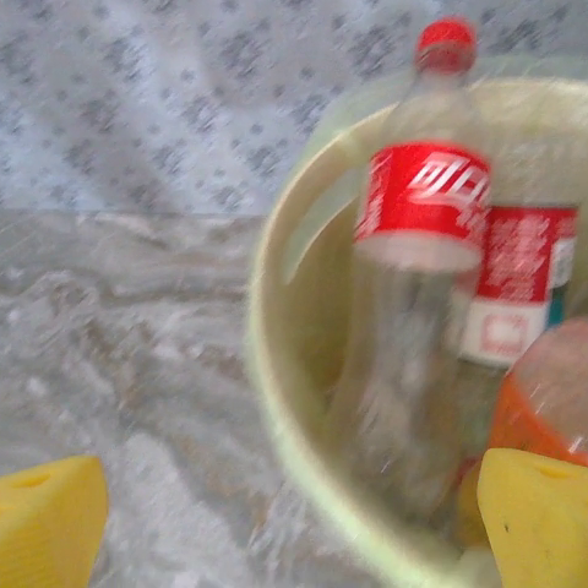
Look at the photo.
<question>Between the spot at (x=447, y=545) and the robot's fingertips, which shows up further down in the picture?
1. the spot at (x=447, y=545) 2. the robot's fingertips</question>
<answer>1. the spot at (x=447, y=545)</answer>
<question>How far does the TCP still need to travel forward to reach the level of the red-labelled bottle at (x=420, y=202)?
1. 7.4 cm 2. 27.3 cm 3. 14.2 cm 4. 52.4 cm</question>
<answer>3. 14.2 cm</answer>
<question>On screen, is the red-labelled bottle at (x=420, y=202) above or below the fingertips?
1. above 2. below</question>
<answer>1. above</answer>
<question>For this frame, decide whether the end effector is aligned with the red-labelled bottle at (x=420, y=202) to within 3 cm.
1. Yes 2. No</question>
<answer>2. No</answer>
